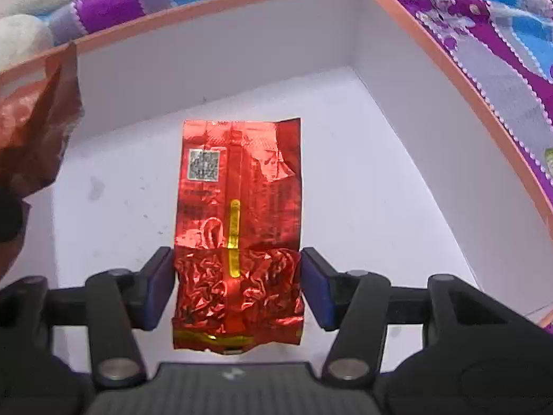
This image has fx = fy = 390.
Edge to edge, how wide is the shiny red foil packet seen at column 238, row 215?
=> 4.7 centimetres.
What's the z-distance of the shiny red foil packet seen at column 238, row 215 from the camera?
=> 14.8 centimetres.
